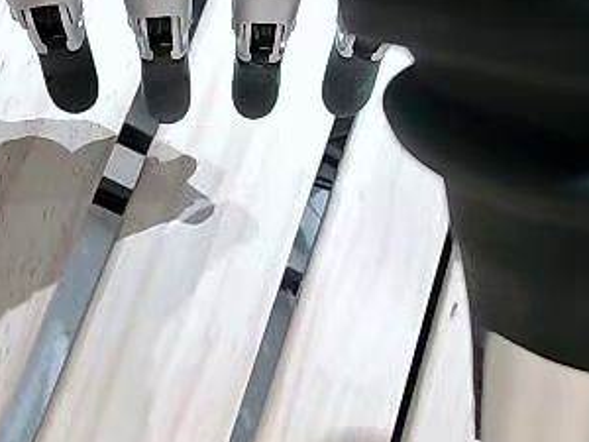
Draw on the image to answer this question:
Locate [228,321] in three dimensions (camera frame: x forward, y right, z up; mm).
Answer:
(225, -24, -37)

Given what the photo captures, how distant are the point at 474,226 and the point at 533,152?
1.4 centimetres

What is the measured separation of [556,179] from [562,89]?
1.0 cm

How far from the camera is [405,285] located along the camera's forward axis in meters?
0.28

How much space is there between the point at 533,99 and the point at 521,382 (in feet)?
0.14

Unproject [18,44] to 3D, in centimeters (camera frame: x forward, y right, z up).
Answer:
(18.6, -8.6, 5.6)

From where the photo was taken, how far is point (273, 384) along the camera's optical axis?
0.24 m

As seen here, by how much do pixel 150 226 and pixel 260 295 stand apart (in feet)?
0.17

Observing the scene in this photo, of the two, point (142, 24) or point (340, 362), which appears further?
point (340, 362)

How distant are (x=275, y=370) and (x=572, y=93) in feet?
0.63

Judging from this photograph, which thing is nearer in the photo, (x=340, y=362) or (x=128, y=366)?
(x=128, y=366)

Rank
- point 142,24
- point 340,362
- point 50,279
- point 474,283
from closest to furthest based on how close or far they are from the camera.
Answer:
point 474,283 → point 142,24 → point 50,279 → point 340,362

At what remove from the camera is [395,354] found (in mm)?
274

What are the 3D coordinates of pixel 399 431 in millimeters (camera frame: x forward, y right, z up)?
(276, 45, -93)

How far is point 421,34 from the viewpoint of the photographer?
0.222 feet

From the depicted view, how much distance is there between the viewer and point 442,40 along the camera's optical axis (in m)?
0.07

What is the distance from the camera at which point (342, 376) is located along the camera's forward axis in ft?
0.84

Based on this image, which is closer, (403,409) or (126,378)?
(126,378)

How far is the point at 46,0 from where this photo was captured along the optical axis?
0.13 meters

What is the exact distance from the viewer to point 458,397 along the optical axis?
0.29 meters

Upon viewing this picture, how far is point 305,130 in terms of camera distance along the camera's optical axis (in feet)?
0.81

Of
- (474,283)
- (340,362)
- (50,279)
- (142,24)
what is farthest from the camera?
(340,362)
